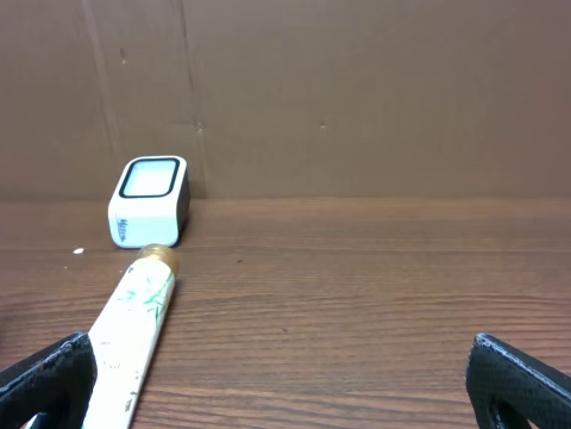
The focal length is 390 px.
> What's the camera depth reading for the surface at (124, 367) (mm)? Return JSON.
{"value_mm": 299}
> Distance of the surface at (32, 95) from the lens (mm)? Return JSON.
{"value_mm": 603}
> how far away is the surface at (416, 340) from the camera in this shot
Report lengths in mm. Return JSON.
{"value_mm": 347}
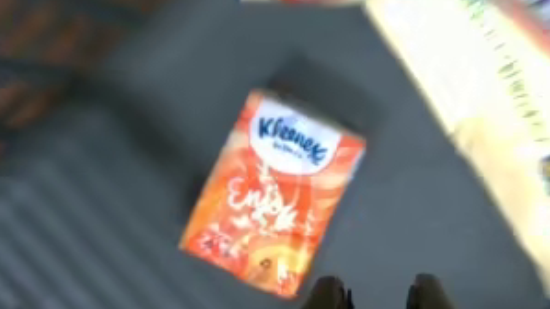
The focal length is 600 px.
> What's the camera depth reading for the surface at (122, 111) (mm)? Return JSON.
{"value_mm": 284}
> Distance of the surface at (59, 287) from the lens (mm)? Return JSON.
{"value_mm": 302}
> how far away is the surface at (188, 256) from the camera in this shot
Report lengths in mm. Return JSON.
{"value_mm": 290}
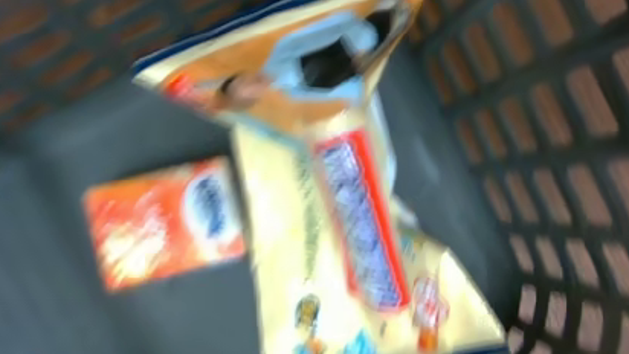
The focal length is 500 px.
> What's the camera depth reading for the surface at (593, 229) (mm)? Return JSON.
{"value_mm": 207}
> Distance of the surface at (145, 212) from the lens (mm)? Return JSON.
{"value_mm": 252}
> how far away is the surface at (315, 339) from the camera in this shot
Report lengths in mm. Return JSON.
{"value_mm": 256}
